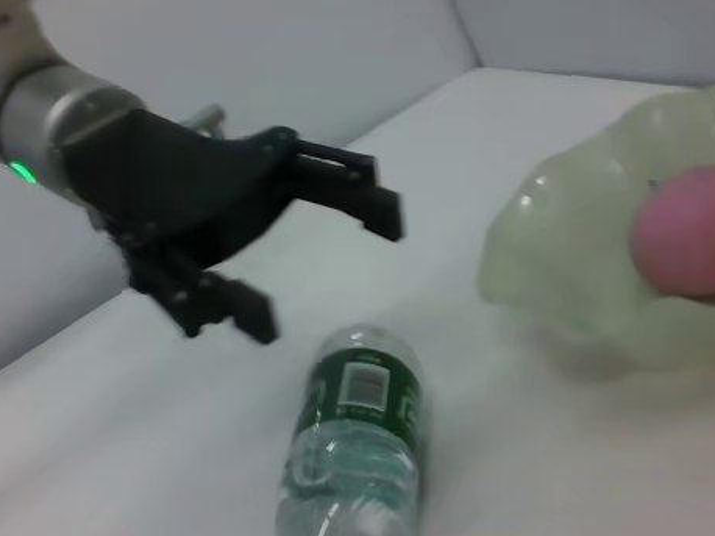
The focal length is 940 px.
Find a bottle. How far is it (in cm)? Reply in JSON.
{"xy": [353, 482], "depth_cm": 38.6}
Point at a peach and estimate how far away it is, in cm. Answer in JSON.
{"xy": [704, 230], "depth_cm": 42.6}
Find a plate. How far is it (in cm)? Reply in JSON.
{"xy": [570, 278], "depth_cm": 49.9}
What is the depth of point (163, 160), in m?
0.358
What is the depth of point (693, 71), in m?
0.665
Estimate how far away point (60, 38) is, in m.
0.822
